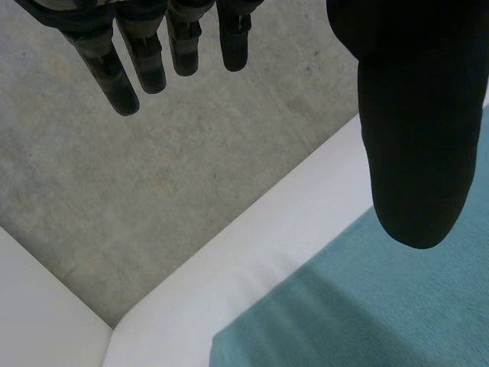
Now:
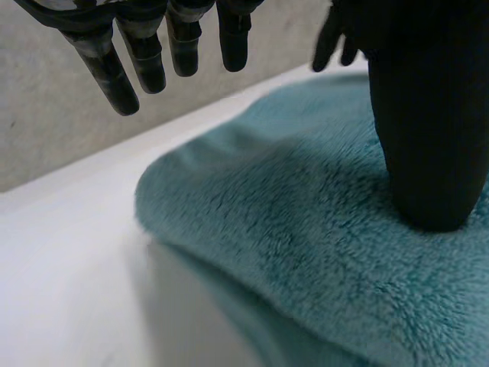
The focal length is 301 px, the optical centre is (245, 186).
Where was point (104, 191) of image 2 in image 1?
[335, 203]
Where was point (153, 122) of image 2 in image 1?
[315, 143]
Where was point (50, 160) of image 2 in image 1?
[244, 198]
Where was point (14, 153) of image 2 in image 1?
[219, 198]
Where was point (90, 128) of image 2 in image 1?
[268, 162]
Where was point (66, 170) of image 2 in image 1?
[263, 202]
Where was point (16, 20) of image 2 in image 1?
[205, 94]
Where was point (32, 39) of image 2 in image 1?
[216, 104]
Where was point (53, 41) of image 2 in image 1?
[230, 101]
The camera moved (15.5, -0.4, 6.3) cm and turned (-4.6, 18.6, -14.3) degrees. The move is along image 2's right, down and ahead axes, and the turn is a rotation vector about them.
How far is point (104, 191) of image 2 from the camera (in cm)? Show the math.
Same point in image 1: (335, 203)
Lens distortion: small
Corrected for the turn = (335, 203) rotated by (4.6, -18.6, 14.3) degrees = (232, 188)
Disparity in x = 232 - 104 = 128 px
Pixels from centre = 232 - 245 = -13 px
Depth = (focal length * move right - pixels from centre * move ahead) / disparity = (301 * 15.5 - (-13) * 6.3) / 128 = (4665.5 - (-81.9)) / 128 = 4747.4 / 128 = 37.1 cm
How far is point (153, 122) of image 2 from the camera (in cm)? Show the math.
Same point in image 1: (315, 143)
Lens distortion: small
Corrected for the turn = (315, 143) rotated by (4.6, -18.6, 14.3) degrees = (229, 126)
Disparity in x = 229 - 153 = 76 px
Pixels from centre = 229 - 245 = -16 px
Depth = (focal length * move right - pixels from centre * move ahead) / disparity = (301 * 15.5 - (-16) * 6.3) / 76 = (4665.5 - (-100.8)) / 76 = 4766.3 / 76 = 62.7 cm
